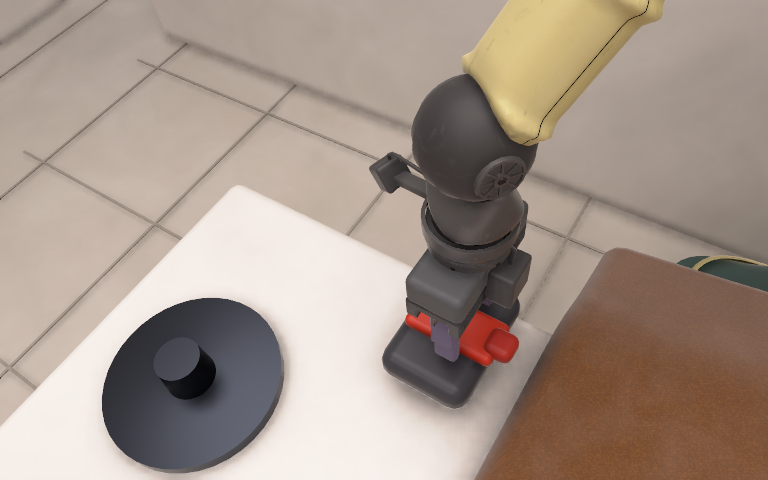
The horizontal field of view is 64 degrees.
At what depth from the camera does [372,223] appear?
165.7cm

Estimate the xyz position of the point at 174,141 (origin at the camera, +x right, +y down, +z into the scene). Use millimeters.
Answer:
(-652, -306, 1921)

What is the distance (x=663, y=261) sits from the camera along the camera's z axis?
67.4 cm

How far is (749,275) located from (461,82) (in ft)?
3.217

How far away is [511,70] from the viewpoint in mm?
320

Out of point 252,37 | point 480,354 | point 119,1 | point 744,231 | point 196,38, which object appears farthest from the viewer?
point 119,1

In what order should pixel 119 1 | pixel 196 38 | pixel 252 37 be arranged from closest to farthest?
pixel 252 37 → pixel 196 38 → pixel 119 1

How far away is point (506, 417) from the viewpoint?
572 mm

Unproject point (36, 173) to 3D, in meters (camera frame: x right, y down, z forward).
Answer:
(-1.068, -0.204, 1.897)

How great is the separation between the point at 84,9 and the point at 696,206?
2284 mm

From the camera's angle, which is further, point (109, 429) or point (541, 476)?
point (109, 429)

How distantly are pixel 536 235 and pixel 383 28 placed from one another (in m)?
0.665

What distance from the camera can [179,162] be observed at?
1864 millimetres

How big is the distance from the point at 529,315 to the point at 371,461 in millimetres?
958

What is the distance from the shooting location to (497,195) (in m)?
0.364

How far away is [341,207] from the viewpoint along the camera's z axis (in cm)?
170.0

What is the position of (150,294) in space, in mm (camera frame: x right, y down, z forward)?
(-262, 61, 692)

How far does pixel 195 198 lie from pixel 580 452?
147.8cm

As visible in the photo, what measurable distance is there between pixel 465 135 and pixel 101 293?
1.505 meters

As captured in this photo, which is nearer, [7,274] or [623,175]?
[623,175]

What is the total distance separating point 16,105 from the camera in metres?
2.102

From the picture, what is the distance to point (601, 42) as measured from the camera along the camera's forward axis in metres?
0.305

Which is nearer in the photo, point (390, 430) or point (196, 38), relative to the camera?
point (390, 430)
